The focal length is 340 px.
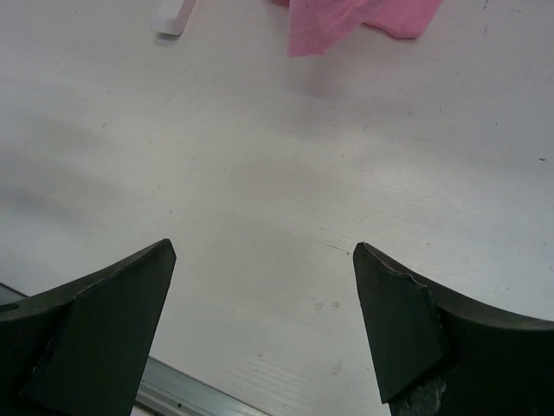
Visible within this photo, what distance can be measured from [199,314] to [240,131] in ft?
0.632

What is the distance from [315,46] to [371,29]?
0.572 feet

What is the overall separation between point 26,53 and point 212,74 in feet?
0.886

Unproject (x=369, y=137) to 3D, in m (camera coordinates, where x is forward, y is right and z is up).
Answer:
(0.343, 0.093, 0.077)

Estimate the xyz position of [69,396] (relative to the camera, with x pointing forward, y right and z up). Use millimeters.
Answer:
(78, -48, -43)

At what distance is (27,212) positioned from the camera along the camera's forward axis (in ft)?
1.244

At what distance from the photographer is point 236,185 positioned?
0.350 m

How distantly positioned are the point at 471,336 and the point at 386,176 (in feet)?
0.924

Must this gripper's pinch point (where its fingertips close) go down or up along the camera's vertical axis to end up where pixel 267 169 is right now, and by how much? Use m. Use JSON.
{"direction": "up", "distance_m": 0.061}

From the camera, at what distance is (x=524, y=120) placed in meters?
0.325

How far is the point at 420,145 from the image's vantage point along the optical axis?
334 mm

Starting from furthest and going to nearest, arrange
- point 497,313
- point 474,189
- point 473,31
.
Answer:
1. point 473,31
2. point 474,189
3. point 497,313

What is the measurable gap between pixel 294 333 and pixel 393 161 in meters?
0.189

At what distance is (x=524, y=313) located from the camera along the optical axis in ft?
0.920

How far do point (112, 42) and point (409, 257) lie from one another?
1.440ft

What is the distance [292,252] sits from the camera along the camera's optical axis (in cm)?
32.3

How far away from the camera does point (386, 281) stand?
0.362ft

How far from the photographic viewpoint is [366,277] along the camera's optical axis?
0.134 m

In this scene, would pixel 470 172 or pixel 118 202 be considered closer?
pixel 470 172

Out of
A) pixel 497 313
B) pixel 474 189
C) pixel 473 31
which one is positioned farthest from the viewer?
pixel 473 31

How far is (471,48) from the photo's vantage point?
35.4 cm

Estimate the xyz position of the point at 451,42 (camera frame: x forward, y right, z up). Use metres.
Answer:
(0.359, 0.187, 0.182)

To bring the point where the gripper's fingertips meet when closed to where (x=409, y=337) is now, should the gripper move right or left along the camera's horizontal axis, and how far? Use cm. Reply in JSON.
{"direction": "right", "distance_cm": 4.2}

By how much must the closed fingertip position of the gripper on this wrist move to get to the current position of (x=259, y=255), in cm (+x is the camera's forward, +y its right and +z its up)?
(17.7, -1.1, -2.4)

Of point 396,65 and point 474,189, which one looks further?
point 396,65

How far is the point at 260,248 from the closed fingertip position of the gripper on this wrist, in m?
0.180
